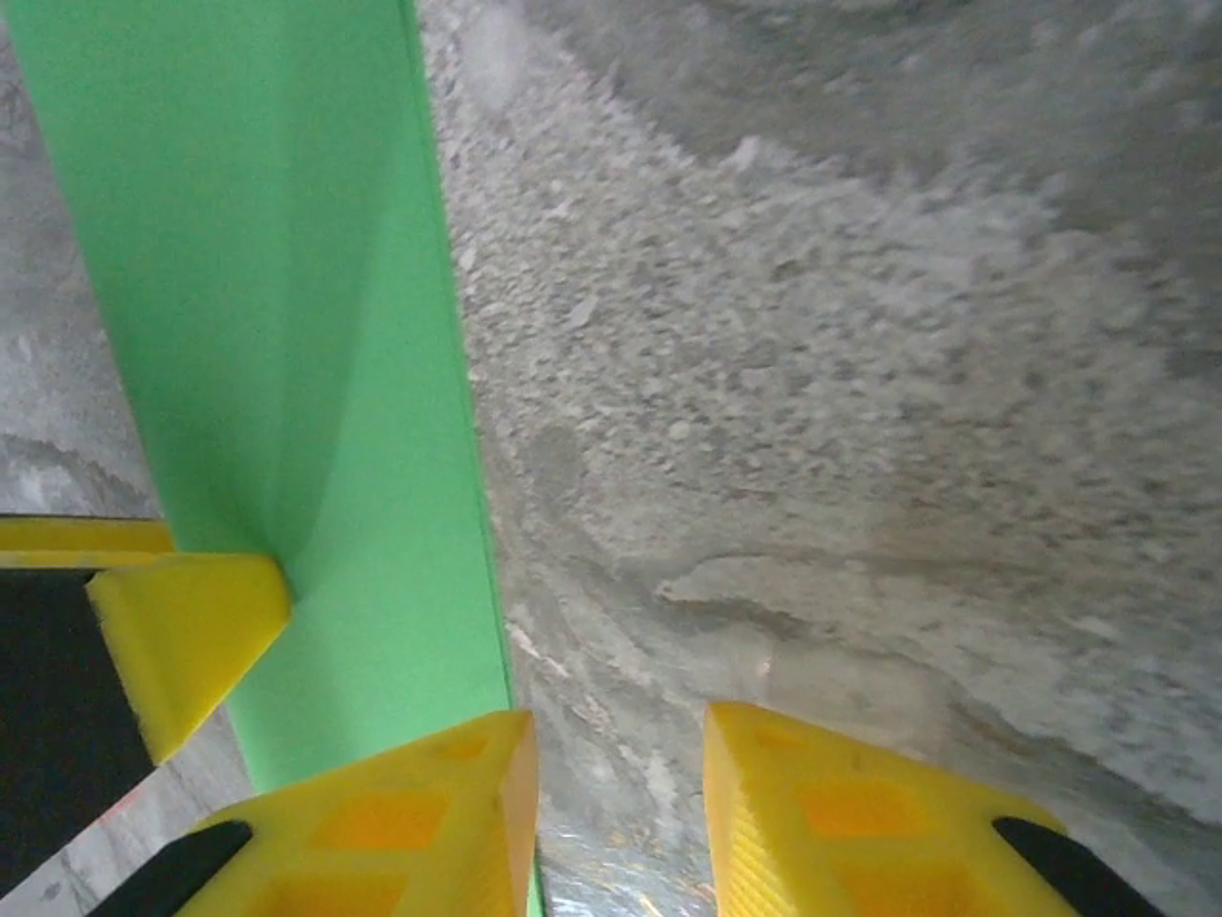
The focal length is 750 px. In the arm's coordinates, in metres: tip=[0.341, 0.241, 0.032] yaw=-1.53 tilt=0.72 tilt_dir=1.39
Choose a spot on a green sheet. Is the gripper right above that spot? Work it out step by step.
Green sheet: pixel (239, 144)
Spot straight below the gripper: (692, 686)
Gap right in the picture ≈ -0.089 m
Gap up in the picture ≈ 0.078 m
Picture right, in the arm's axes = (cos(yaw), sin(yaw)) = (cos(-1.53), sin(-1.53)) = (0.041, -0.999)
Picture up, in the arm's axes = (-sin(yaw), cos(yaw)) = (0.999, 0.041)
Move = gap right · picture right + gap up · picture up = -0.089 · (0.041, -0.999) + 0.078 · (0.999, 0.041) = (0.074, 0.092) m
Target = tip + move = (0.341, 0.241) + (0.074, 0.092) = (0.415, 0.333) m
Length of the move = √(0.074² + 0.092²) = 0.118 m
Lined up (within 0.02 m)? 0.118 ≥ 0.02, so no
